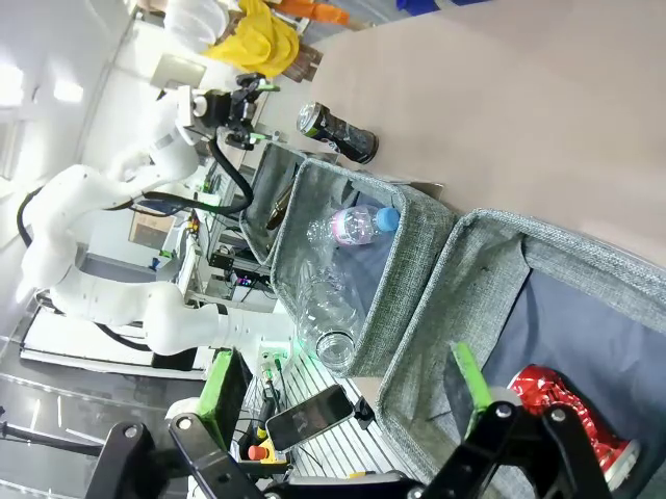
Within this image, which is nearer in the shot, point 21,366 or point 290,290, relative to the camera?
point 290,290

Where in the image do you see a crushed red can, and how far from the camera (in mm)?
(542, 387), 242 mm

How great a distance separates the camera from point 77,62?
3.205m

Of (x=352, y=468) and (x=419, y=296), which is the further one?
(x=352, y=468)

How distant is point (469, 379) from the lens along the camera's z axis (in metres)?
0.113

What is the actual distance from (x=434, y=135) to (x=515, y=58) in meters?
0.158

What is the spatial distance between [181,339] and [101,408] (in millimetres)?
2852

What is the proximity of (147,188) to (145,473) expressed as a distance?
31.03 inches

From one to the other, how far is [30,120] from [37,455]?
3188 mm

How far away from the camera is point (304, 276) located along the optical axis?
2.133 feet

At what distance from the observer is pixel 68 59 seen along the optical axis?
298.1cm

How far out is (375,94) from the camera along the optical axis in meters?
0.661

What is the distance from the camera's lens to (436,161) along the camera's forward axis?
477mm

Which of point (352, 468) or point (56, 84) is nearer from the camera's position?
point (352, 468)

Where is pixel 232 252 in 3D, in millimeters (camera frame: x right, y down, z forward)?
(-691, -35, 2516)

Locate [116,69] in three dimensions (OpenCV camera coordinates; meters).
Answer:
(-3.186, -2.757, 4.387)

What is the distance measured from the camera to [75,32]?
2.862 m

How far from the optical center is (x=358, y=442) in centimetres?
68.3
